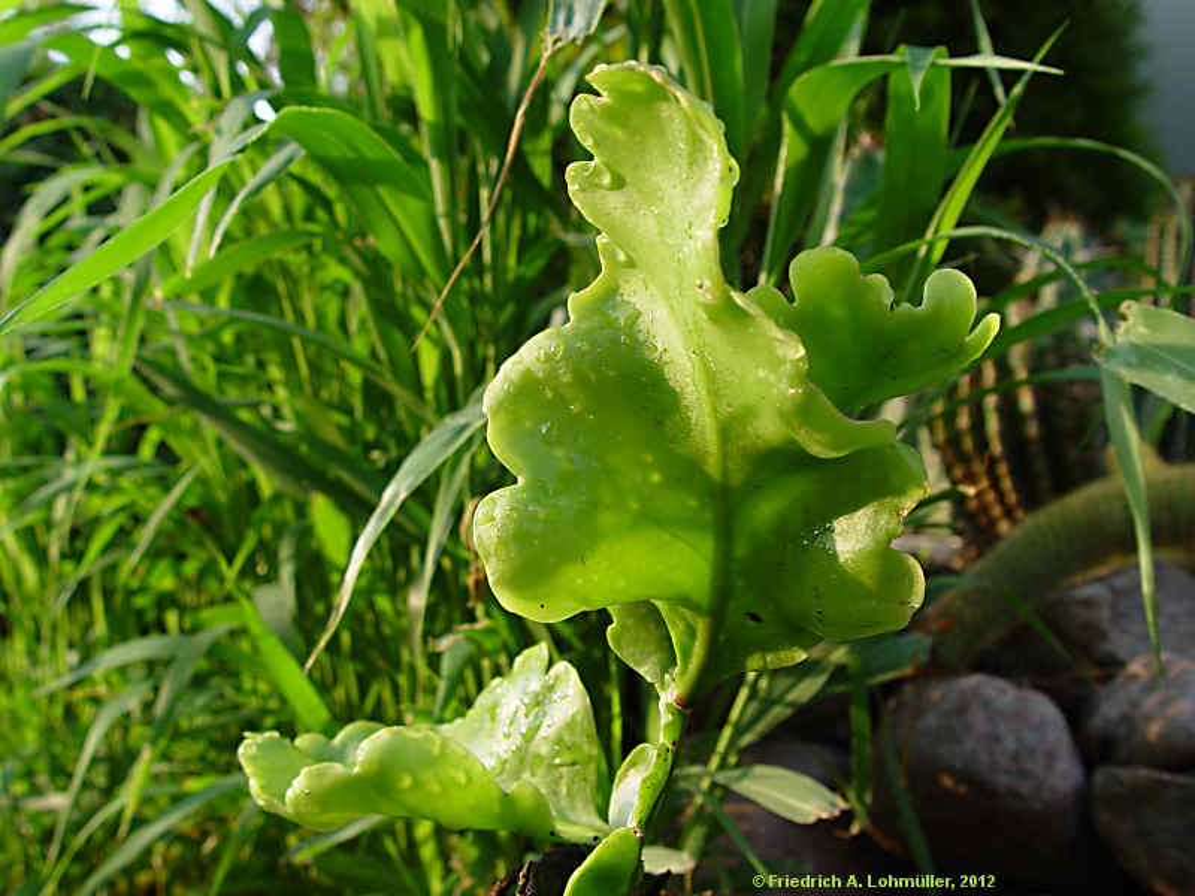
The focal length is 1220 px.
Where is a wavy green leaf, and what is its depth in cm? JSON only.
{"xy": [707, 417], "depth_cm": 28.6}
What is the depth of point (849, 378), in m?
0.293
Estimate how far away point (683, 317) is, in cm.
28.1
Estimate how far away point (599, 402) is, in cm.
29.0
